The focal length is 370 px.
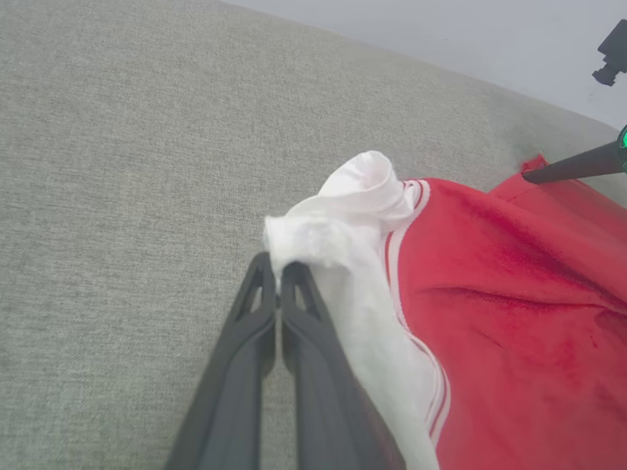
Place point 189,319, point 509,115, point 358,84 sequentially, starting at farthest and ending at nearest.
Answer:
1. point 509,115
2. point 358,84
3. point 189,319

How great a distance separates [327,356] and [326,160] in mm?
192

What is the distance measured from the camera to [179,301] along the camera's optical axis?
0.164m

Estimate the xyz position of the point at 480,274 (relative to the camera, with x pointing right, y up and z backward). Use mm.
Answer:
(104, -24, -239)

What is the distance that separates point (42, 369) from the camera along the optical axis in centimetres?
13.3

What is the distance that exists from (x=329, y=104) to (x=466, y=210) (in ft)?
0.423

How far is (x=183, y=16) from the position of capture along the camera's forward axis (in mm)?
310

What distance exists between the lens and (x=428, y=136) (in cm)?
31.5

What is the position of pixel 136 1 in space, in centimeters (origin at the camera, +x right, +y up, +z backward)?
(-14.8, 19.7, -30.2)

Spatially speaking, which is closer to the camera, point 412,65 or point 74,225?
point 74,225

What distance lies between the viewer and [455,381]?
192mm

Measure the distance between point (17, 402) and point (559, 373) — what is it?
0.893 ft

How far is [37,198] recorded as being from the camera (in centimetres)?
16.4

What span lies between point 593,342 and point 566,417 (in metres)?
0.069

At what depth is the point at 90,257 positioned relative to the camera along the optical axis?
6.27 inches

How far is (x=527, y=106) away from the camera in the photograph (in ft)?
1.492

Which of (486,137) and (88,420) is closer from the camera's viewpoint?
(88,420)

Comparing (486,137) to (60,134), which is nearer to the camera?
(60,134)

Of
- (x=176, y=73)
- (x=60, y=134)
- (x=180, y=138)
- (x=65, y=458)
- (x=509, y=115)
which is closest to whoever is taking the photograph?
(x=65, y=458)

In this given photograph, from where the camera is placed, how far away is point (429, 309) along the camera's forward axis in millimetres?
213

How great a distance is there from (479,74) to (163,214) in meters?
0.692

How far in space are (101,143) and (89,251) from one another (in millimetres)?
67

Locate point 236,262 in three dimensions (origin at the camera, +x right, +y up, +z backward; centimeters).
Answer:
(-3.8, -1.4, -18.3)
